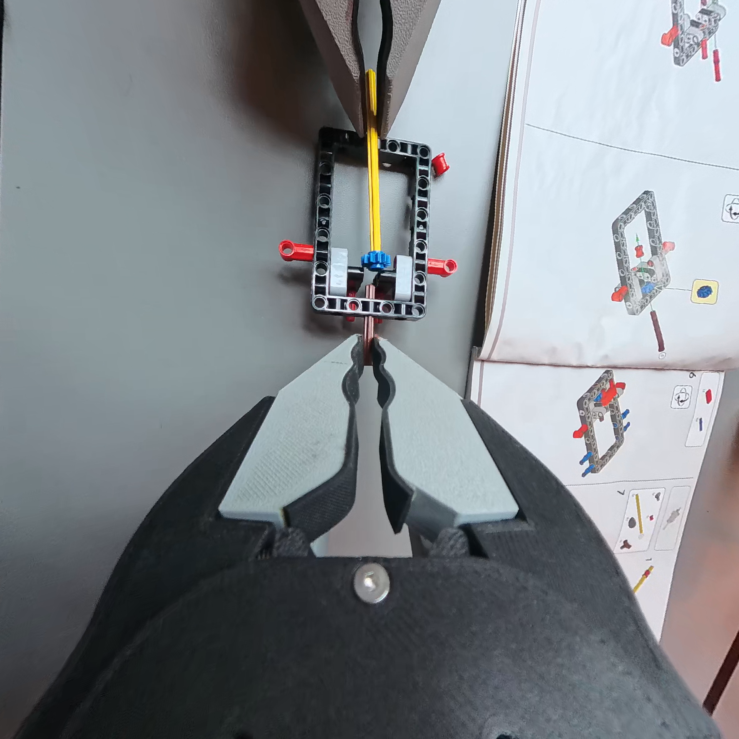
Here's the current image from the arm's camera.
Query: Give the 3D distance separating point 266,210 and the brown axle @ 370,320. [inches]
Result: The distance of point 266,210 from the brown axle @ 370,320 is about 3.0 inches.
Query: Give the 3D distance separating the bench @ 160,200 and point 236,104. [inches]
Result: The distance of the bench @ 160,200 from point 236,104 is about 2.3 inches.
Query: Give the 3D distance separating point 654,366 and point 28,118. [inches]
Result: The distance of point 654,366 from point 28,118 is about 14.1 inches.
Query: Give the 3D distance separating point 17,173 and point 387,179. [inches]
Result: The distance of point 17,173 from point 387,179 is about 6.6 inches.
Query: Is the brown axle @ 370,320 in front of point 654,366, as seen from the camera? Write 1 for yes and 0 for no.
Result: 1
Query: how much farther is point 684,216 compared to point 17,173
[inches]
Result: In this image, point 684,216 is behind point 17,173 by roughly 2.0 inches.
Query: How far is point 236,104 from me, looking through this camera (inches)?
Result: The estimated depth of point 236,104 from the camera is 5.8 inches.
Query: What depth does the camera see the bench @ 160,200 at (inches)?
Result: Measured from the camera, the bench @ 160,200 is 5.9 inches away.
